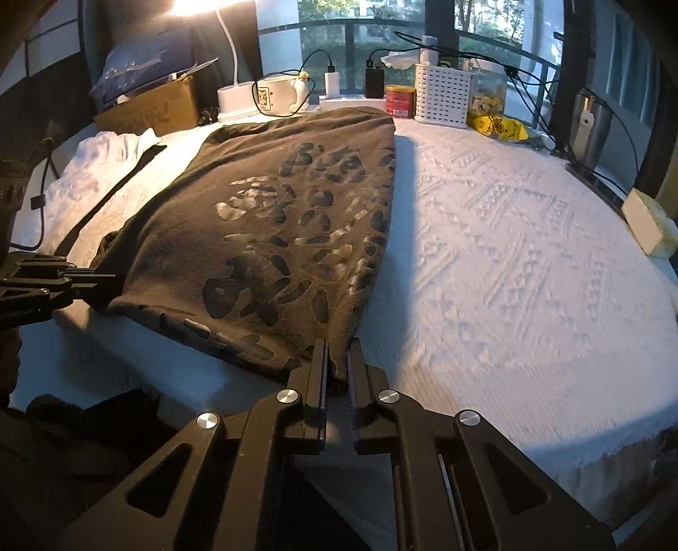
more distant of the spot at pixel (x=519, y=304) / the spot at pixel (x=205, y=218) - The spot at pixel (x=205, y=218).
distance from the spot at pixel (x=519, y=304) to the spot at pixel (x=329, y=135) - 240 mm.
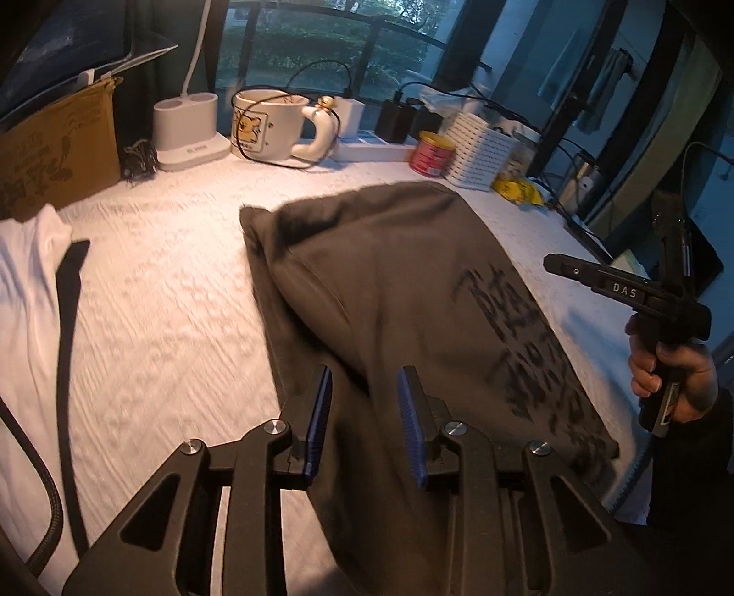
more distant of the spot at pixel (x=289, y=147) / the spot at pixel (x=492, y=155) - The spot at pixel (x=492, y=155).
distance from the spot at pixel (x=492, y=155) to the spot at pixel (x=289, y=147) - 311 mm.
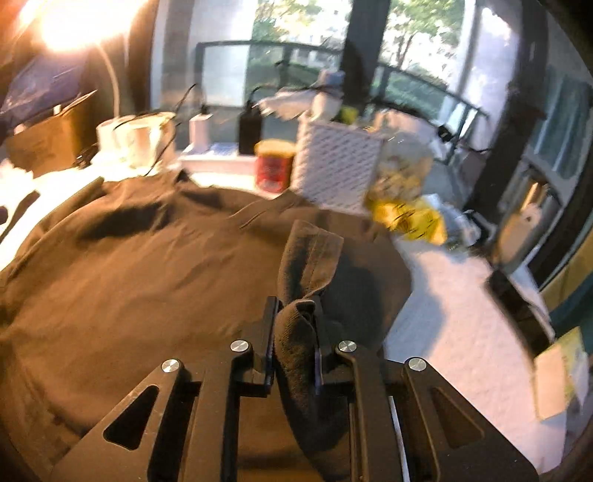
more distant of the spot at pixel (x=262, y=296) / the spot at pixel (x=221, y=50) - The spot at pixel (x=221, y=50).
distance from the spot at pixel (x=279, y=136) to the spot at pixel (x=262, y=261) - 214 mm.
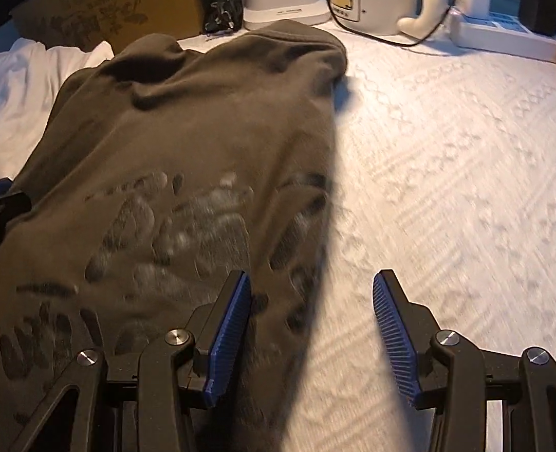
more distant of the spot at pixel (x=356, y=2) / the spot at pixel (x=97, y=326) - The spot at pixel (x=356, y=2).
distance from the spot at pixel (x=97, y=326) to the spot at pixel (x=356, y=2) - 326 mm.
